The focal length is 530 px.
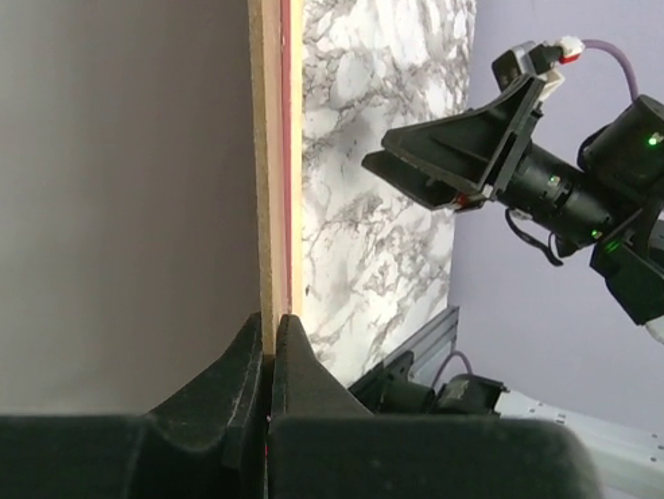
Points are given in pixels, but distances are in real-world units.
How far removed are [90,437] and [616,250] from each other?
471 millimetres

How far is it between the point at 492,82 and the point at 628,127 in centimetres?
45.1

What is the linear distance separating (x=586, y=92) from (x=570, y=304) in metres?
0.316

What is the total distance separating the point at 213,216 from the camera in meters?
0.361

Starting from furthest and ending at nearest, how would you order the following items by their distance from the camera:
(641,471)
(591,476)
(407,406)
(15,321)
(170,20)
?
(407,406) → (641,471) → (170,20) → (15,321) → (591,476)

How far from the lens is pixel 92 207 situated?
275mm

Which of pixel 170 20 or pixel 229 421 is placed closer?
pixel 229 421

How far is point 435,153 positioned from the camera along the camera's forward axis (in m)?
0.410

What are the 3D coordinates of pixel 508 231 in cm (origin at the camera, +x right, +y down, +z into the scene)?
(28.1, -2.9, 86.1)

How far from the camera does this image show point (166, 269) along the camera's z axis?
33.0 cm

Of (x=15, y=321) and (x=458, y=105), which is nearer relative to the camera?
(x=15, y=321)

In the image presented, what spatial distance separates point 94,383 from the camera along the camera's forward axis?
0.288 metres

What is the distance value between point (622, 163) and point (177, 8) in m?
0.343

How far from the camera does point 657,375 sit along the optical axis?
31.40 inches

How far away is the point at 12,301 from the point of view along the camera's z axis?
9.58 inches

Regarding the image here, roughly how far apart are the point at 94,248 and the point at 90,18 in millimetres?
118

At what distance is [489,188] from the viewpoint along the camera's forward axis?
1.365 ft

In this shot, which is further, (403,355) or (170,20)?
(403,355)

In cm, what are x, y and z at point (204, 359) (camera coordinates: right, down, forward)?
(-9.2, 7.9, 37.3)

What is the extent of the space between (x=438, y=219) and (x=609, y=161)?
383 millimetres

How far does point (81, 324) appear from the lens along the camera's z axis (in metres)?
0.277

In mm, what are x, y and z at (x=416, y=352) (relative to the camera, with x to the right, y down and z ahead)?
(125, 153, 789)

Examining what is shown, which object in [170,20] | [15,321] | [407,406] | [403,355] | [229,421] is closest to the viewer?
[229,421]
